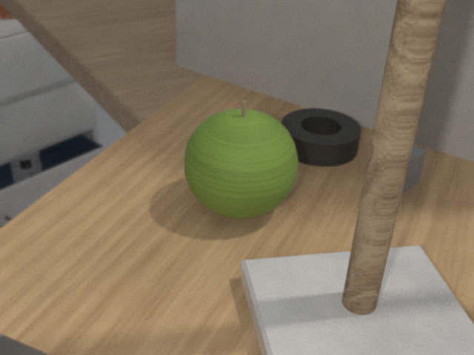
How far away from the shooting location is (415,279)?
334 millimetres

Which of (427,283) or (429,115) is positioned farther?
(429,115)

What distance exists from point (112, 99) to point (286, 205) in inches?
8.92

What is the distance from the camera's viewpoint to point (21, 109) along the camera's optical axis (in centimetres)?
132.7

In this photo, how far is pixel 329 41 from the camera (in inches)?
19.93

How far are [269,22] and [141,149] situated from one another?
0.542 feet

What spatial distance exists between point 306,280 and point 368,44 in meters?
0.237

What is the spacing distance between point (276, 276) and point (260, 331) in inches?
1.51

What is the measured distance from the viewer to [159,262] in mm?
359

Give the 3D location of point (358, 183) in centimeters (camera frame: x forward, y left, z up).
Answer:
(44.4, -8.9, -0.4)

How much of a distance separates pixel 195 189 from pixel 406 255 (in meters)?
0.133

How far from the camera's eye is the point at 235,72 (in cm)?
57.8

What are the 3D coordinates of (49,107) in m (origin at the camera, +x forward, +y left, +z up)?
(1.383, 0.427, 0.160)

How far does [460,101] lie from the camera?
463mm

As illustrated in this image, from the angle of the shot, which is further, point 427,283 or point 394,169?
point 427,283

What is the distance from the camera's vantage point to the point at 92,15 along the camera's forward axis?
2.440ft

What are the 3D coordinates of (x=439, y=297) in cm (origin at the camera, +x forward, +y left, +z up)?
(32.2, -10.8, -6.4)

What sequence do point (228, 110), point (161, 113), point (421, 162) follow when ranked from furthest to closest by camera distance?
point (161, 113) → point (421, 162) → point (228, 110)

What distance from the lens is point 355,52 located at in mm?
497

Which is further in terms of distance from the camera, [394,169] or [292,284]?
[292,284]

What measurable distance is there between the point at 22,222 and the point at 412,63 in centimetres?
26.4

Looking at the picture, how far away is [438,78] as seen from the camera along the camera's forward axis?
46.5cm

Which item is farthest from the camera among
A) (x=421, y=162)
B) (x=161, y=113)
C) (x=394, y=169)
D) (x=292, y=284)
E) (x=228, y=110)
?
(x=161, y=113)
